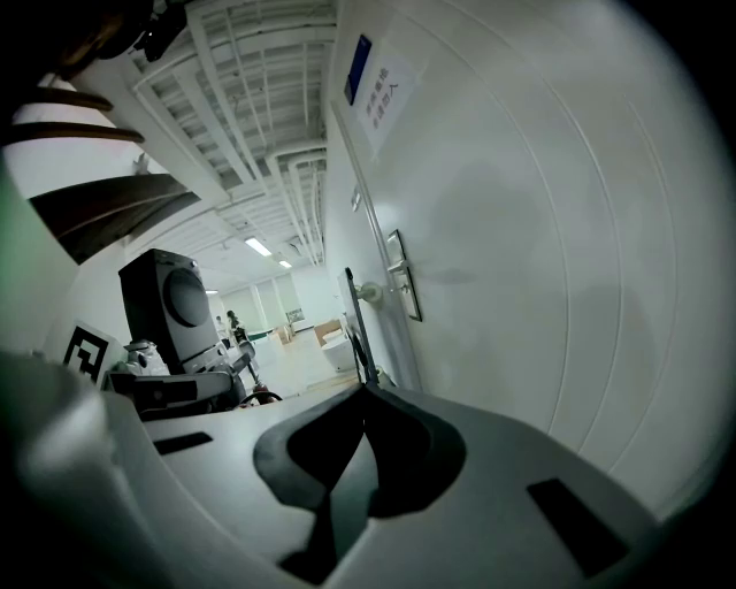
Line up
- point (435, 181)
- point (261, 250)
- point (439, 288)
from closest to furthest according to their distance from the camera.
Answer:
point (435, 181)
point (439, 288)
point (261, 250)

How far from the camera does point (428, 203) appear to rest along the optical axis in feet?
1.247

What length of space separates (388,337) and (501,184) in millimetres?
1075

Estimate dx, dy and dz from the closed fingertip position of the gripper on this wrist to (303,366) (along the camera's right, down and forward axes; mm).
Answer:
(-1199, 1229, 2928)

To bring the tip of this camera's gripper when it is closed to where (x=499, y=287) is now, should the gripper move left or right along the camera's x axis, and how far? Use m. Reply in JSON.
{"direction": "right", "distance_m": 0.249}

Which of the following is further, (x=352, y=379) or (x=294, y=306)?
(x=294, y=306)

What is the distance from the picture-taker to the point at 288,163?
4.061ft

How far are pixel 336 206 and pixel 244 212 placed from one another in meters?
1.490

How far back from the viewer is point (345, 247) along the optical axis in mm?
1662

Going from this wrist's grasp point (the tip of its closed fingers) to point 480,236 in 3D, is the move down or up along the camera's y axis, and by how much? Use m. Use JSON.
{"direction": "up", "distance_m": 0.168}

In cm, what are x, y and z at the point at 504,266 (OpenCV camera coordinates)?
(23.7, -5.5, 25.3)

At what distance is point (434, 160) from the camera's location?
1.005ft

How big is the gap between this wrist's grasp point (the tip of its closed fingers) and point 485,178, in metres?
0.346

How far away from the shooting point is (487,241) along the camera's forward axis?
27.1 centimetres

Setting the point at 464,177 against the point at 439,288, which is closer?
the point at 464,177

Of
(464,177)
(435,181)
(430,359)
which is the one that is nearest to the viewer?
(464,177)

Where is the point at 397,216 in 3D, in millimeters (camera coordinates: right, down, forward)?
(98, -266, 533)

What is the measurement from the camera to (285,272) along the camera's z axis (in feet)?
18.566

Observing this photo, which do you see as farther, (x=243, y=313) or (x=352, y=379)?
(x=243, y=313)

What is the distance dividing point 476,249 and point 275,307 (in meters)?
6.304

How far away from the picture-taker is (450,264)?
384 mm

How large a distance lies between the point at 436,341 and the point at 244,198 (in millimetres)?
2249

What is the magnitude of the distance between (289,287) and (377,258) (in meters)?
5.533

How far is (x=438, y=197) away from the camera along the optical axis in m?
0.342

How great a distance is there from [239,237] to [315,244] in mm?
1782

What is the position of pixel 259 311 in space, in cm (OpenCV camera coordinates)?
(-374.0, 45.2, 545.7)

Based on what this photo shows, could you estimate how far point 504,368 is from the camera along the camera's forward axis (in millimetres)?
298
